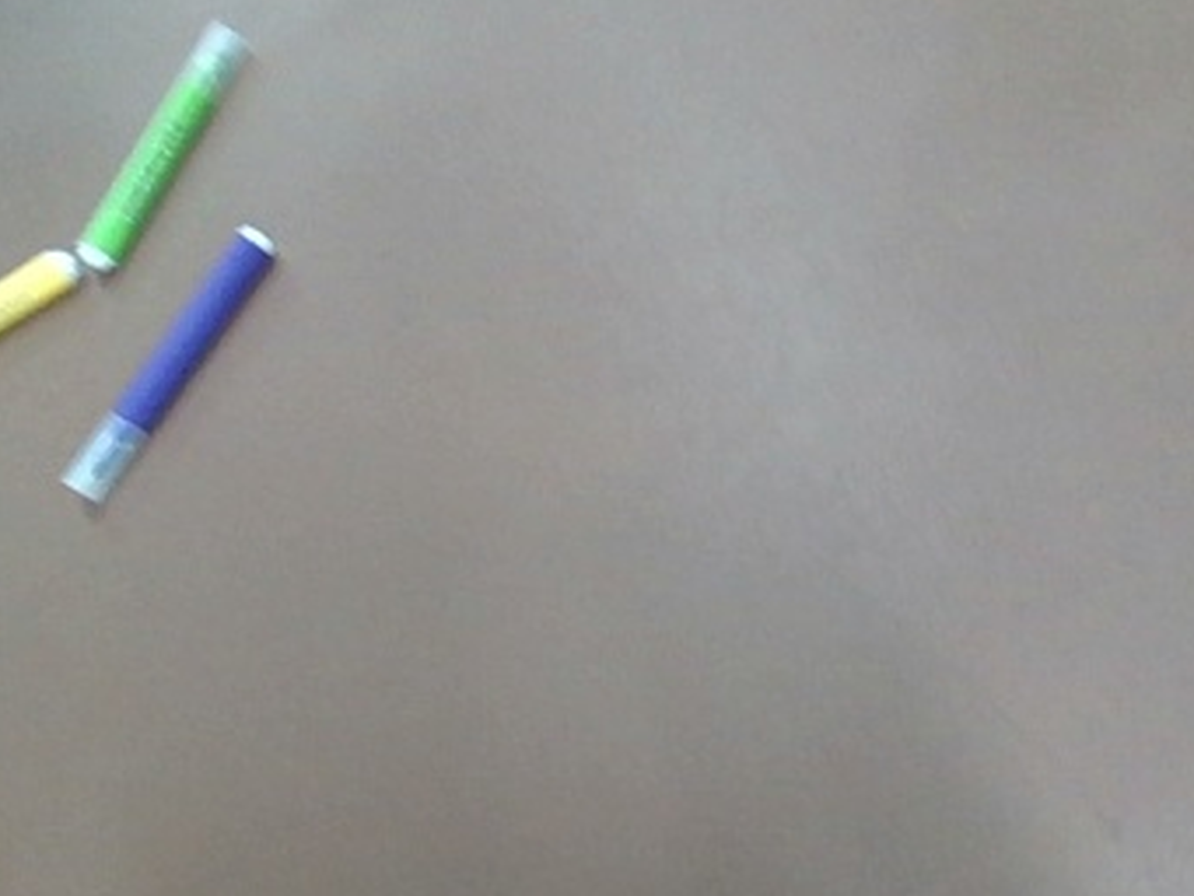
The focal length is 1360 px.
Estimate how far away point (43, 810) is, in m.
0.498
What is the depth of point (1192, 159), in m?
0.455
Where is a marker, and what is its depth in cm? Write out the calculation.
Location: (187, 344)
Edges: (81, 493), (263, 236)
Apparent span = √((263 − 81)² + (493 − 236)²) = 315 px
Physical span ≈ 13.1 cm
Depth = focal length × physical span ÷ apparent span = 1360 × 13.1 ÷ 315 = 56.6 cm
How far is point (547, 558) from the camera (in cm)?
47.2
